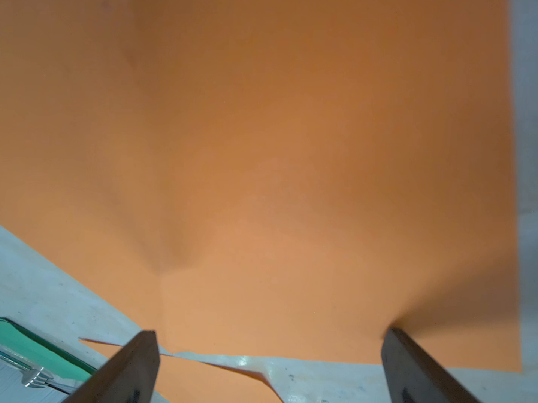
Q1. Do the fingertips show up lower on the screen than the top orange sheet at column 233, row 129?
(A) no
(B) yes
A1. B

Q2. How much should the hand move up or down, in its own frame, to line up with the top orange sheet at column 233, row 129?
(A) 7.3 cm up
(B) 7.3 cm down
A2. A

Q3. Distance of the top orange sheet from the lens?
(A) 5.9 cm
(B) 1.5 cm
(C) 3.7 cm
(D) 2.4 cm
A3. A

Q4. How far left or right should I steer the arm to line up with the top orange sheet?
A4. 1.0 cm left

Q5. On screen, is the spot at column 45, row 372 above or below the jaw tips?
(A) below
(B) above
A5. A

